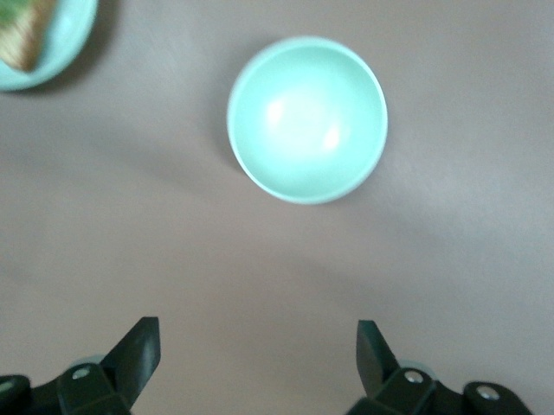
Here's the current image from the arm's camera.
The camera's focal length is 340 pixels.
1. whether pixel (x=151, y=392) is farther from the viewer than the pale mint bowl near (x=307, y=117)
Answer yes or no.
yes
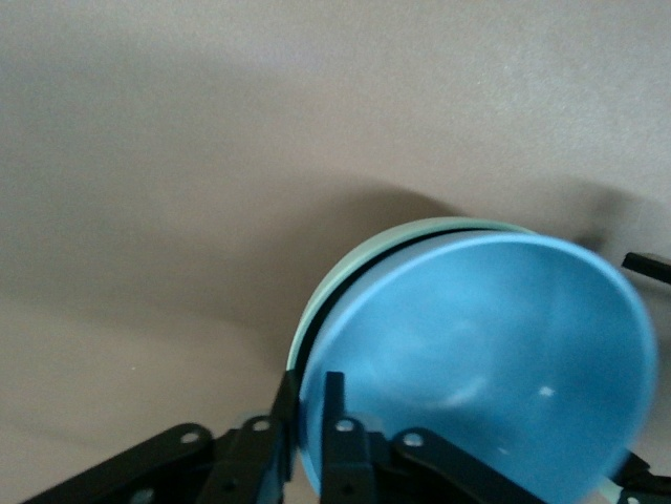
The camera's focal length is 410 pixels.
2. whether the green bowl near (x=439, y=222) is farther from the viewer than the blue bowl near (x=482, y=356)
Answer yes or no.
no
